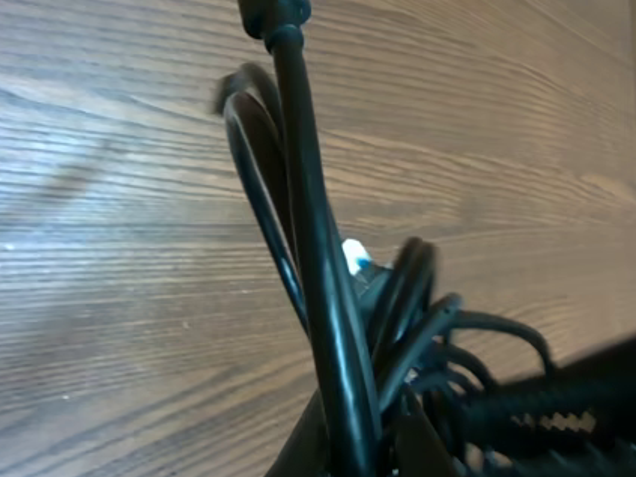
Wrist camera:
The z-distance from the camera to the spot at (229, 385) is 32 cm.
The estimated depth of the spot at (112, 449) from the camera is 28 cm.
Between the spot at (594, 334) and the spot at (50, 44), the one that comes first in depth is the spot at (50, 44).
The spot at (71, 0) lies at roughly 27 cm from the camera.
